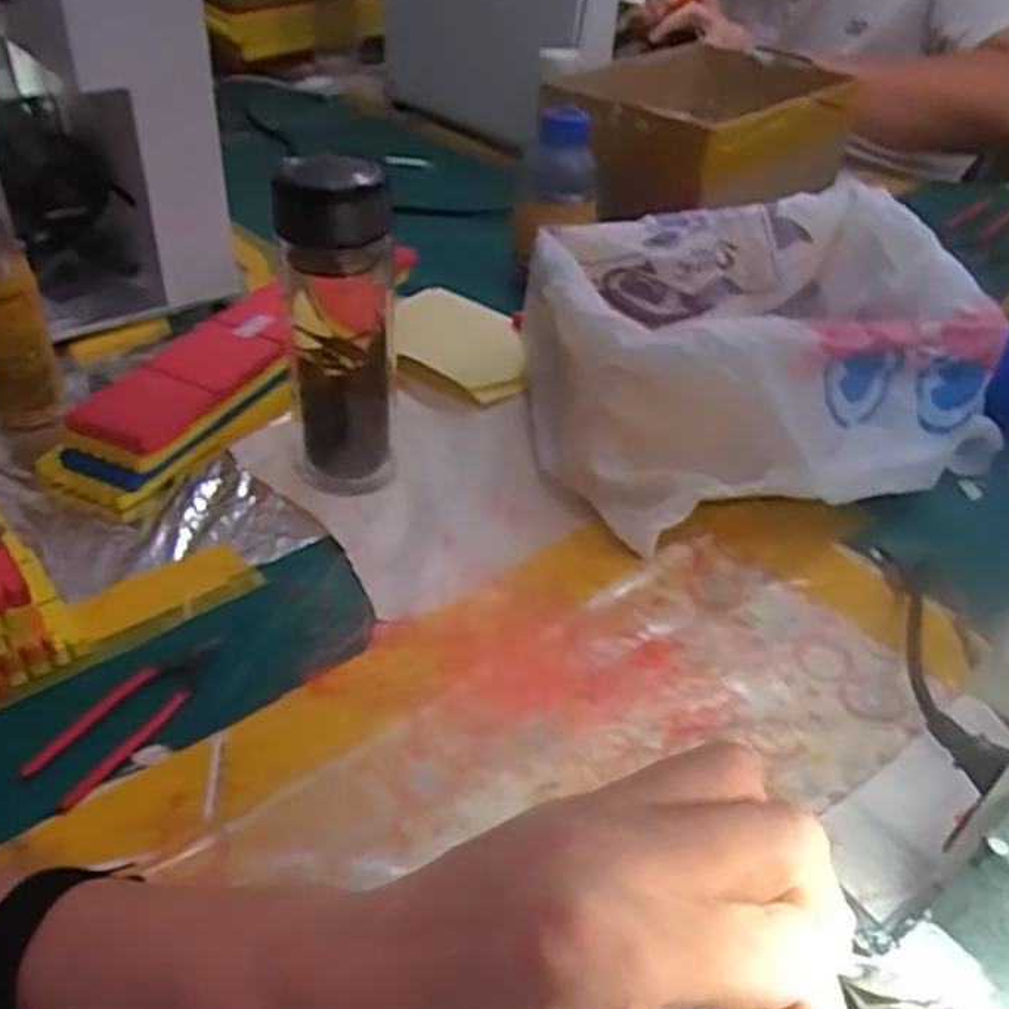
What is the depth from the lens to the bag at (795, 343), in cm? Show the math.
Edge pixels: (528, 406), (1006, 322)
True span across the view ≈ 32.8 cm
Span in the image = √((1006 - 528)² + (406 - 322)²) = 485 px
Focal length ≈ 920 px
Depth = focal length × true span / span in the image = 920 × 32.8 / 485 = 62.2 cm
